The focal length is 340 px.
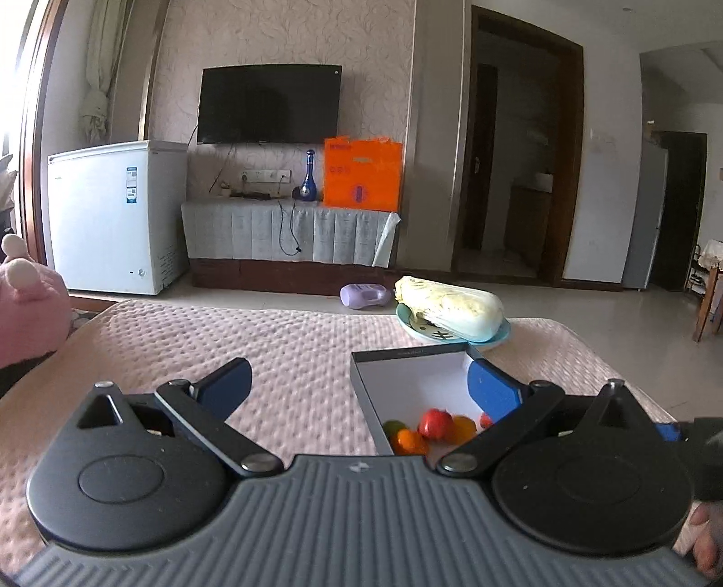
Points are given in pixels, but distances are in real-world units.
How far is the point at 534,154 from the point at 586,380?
11.521 ft

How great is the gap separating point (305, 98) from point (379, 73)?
51.7cm

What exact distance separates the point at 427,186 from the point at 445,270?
0.601m

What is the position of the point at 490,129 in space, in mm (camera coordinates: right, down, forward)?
(1352, -1699, 3051)

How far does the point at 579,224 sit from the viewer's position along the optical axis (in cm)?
227.9

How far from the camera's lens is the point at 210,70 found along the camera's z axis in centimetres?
168.9

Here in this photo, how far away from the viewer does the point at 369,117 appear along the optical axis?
1.976 metres

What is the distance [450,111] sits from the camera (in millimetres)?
1965

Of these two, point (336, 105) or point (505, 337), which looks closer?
point (505, 337)

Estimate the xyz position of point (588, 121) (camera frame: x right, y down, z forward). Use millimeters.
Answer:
(1799, -1336, 1965)

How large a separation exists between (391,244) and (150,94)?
2.002 meters

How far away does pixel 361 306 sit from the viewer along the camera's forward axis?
70.45 inches

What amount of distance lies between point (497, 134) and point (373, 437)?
3.580 metres

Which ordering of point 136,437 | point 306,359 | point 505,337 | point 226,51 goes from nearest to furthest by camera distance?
point 136,437 < point 306,359 < point 505,337 < point 226,51

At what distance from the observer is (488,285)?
2505 mm

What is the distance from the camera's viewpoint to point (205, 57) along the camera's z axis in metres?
1.705

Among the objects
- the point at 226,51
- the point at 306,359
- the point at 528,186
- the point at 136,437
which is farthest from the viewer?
the point at 528,186

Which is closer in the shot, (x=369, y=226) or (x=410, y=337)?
(x=410, y=337)

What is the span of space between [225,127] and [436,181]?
4.690ft

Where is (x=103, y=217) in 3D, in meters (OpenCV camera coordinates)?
(-1.422, -0.406, 1.434)

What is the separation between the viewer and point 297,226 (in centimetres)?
177.3

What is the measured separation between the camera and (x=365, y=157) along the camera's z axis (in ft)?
5.417

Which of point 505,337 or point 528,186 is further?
point 528,186
